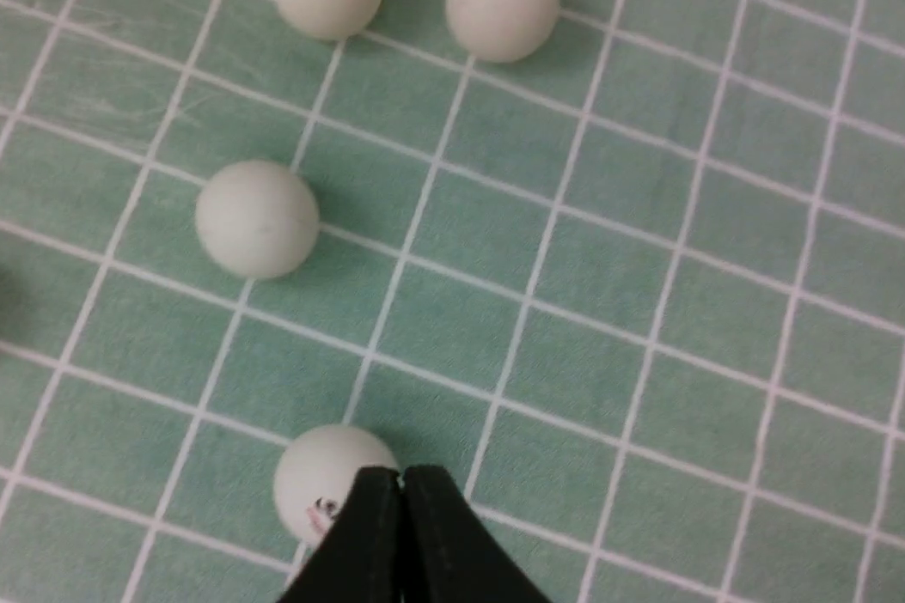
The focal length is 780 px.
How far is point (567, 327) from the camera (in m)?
0.265
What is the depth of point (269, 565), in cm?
25.8
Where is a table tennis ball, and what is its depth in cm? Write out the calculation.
Location: (324, 458)
Edges: (280, 516), (368, 432)
Span in the image = sqrt((368 - 280)**2 + (516 - 432)**2) = 122 px
Physical span ~ 3.6 cm
Distance from the camera = focal length * physical span / span in the image = 780 * 3.6 / 122 = 23.0 cm
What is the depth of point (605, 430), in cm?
26.3
